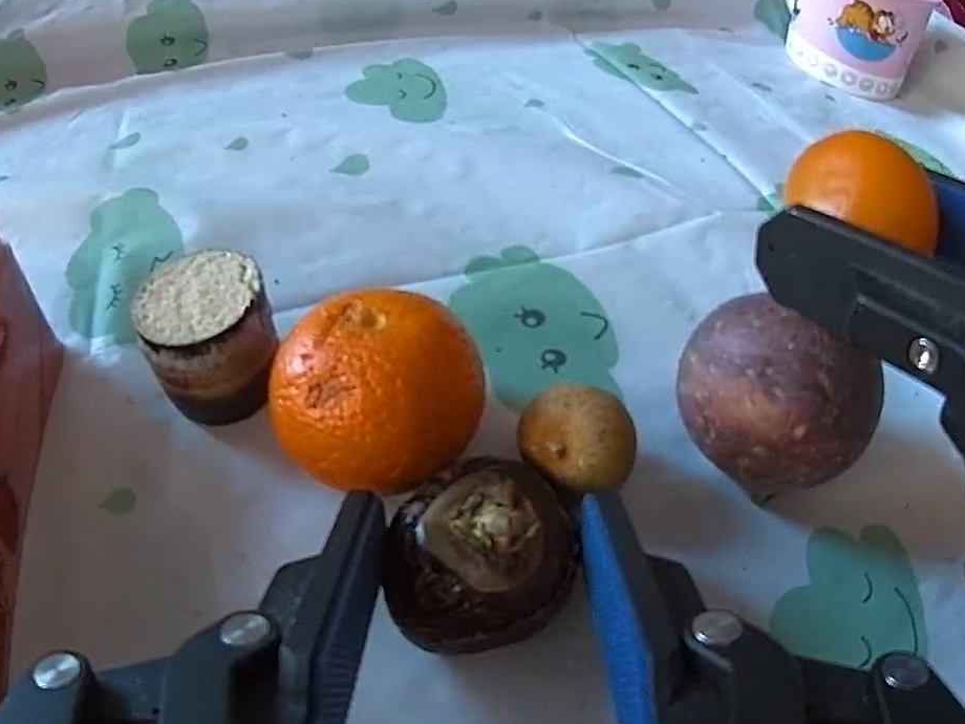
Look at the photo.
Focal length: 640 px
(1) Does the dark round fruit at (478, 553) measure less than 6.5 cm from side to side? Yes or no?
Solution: yes
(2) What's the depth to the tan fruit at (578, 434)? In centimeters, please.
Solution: ~13.0 cm
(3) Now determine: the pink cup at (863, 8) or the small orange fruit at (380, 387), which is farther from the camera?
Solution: the pink cup
